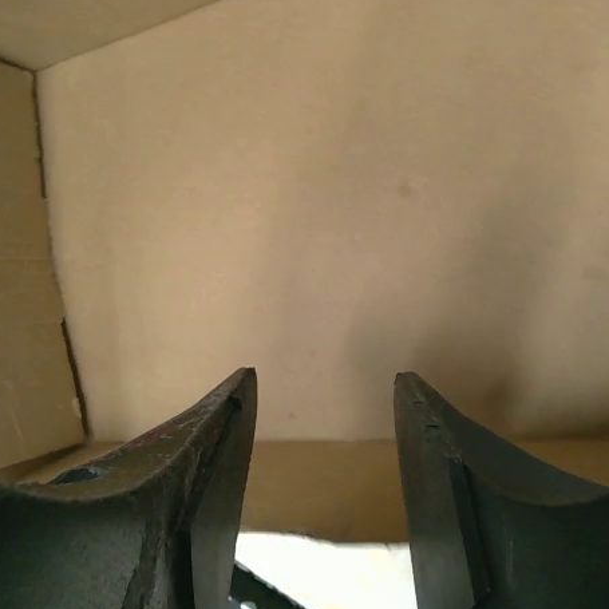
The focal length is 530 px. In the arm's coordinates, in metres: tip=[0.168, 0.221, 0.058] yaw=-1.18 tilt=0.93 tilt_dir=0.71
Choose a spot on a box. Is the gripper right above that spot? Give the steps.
Box: pixel (486, 193)
Going straight down, the gripper lands at: (373, 372)
Offset right in the image ~ 0.040 m
Offset up in the image ~ 0.063 m
Image right, in the arm's axes = (cos(yaw), sin(yaw)) = (cos(-1.18), sin(-1.18)) = (0.381, -0.925)
Image up, in the arm's axes = (-sin(yaw), cos(yaw)) = (0.925, 0.381)
Move = offset right * image right + offset up * image up = 0.040 * (0.381, -0.925) + 0.063 * (0.925, 0.381) = (0.074, -0.013) m
Goal = tip + move = (0.168, 0.221) + (0.074, -0.013) = (0.242, 0.208) m
Distance to move = sqrt(0.074**2 + (-0.013)**2) = 0.075 m
Lined up (within 0.02 m)? 0.075 >= 0.02, so no
